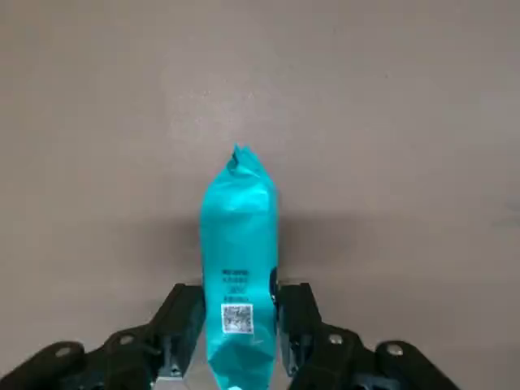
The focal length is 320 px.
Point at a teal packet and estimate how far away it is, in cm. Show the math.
Pixel: (239, 214)
Endpoints: (203, 268), (275, 268)
Apparent size = 275 - 203 = 72 px
Physical size ≈ 3.3 cm
Depth = focal length × physical size / apparent size = 320 × 3.3 / 72 = 14.7 cm
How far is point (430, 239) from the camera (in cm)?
19.7
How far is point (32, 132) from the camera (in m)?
0.180
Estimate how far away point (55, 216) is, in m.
0.184
